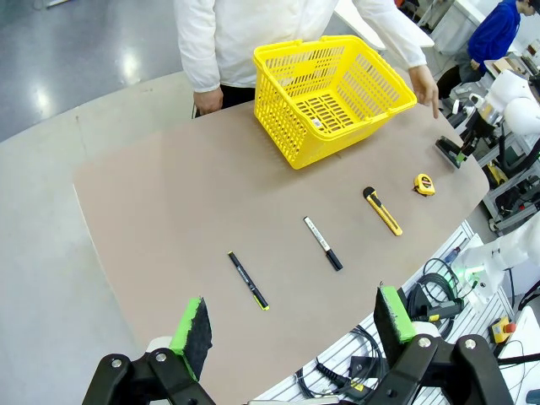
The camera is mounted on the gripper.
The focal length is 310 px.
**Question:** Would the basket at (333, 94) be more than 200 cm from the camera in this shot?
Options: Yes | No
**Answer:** No

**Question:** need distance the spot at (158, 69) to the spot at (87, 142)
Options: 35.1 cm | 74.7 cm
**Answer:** 74.7 cm

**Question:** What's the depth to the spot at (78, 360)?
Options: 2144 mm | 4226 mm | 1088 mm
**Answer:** 1088 mm

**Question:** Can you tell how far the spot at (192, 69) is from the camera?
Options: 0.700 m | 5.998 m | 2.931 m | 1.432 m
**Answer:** 0.700 m

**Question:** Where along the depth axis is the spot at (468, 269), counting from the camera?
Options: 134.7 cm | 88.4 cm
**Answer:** 88.4 cm

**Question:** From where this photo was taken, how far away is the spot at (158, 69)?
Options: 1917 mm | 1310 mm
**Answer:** 1917 mm

